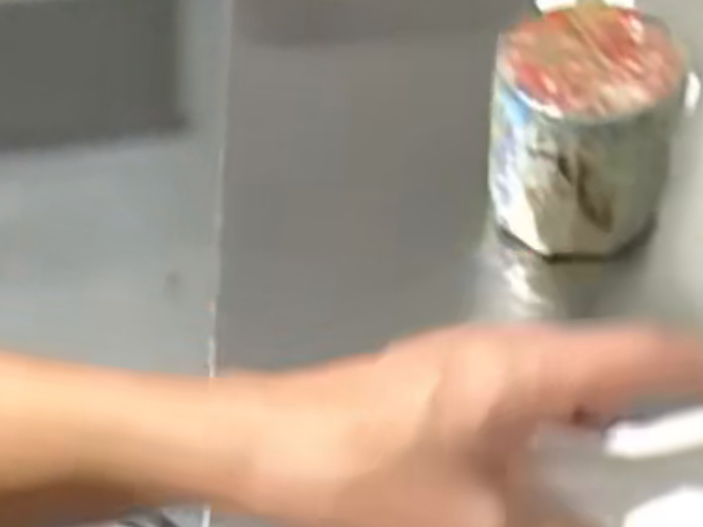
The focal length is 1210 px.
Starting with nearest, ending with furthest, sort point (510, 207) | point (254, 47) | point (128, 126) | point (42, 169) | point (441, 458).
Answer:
point (441, 458), point (510, 207), point (254, 47), point (42, 169), point (128, 126)

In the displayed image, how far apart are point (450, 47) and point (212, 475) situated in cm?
56.0

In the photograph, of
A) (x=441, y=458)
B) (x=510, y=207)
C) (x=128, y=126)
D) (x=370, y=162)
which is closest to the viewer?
(x=441, y=458)

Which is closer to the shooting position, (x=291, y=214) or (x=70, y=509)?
(x=70, y=509)

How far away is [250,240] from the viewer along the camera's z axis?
39.71 inches

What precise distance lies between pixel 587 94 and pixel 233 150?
481 mm

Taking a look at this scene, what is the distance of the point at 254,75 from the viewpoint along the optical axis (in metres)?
0.863

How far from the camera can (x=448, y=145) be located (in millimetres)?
914

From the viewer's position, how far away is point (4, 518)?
36.2 cm

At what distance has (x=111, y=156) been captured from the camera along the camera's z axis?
6.617ft

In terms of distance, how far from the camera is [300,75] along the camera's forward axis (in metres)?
0.877

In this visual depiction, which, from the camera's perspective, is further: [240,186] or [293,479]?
[240,186]

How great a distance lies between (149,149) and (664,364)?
173.0 centimetres

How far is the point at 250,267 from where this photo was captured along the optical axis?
103.3cm

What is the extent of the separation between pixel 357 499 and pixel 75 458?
8.0 cm

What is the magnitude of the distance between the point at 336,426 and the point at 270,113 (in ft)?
1.979

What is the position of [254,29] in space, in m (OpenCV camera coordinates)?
(-0.067, -0.161, 0.823)

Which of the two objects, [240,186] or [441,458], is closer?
[441,458]

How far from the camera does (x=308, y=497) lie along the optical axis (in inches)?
13.01

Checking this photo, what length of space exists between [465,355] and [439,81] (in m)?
0.550

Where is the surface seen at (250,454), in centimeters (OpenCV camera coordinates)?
(-2.7, 5.2, 32.9)

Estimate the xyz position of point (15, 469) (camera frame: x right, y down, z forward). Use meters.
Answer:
(-0.096, 0.059, 0.344)

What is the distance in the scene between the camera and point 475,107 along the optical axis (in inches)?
34.97
